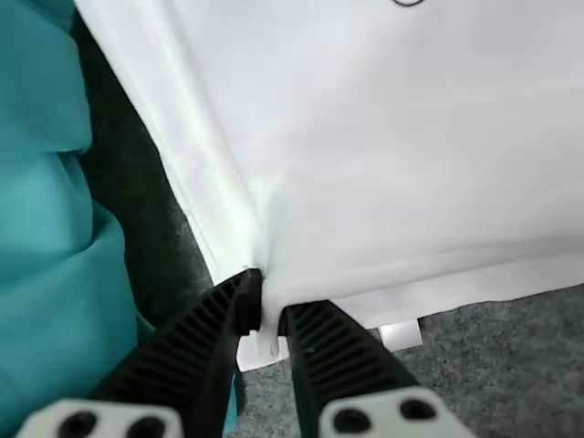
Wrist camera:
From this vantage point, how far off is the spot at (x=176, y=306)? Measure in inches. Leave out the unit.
6.4
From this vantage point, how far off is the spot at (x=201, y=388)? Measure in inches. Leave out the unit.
3.3
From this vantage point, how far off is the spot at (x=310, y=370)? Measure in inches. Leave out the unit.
3.6
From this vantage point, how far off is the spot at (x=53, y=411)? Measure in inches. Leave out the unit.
2.9
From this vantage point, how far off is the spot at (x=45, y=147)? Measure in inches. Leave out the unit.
4.3
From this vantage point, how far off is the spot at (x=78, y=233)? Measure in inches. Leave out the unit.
4.6
